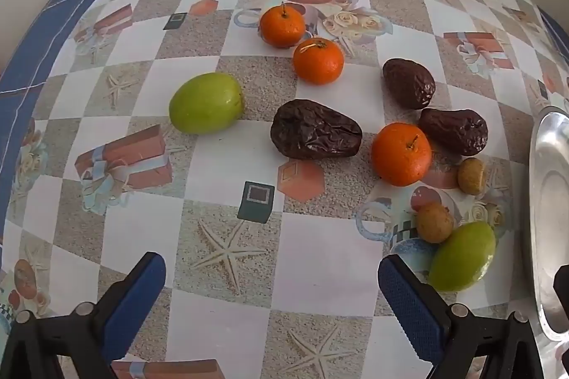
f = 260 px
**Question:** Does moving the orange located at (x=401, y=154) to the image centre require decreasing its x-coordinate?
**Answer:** Yes

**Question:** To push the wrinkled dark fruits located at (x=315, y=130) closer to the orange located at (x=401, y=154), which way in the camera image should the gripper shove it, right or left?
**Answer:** Right

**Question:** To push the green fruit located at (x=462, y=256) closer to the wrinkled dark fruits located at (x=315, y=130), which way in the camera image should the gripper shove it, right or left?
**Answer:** Left

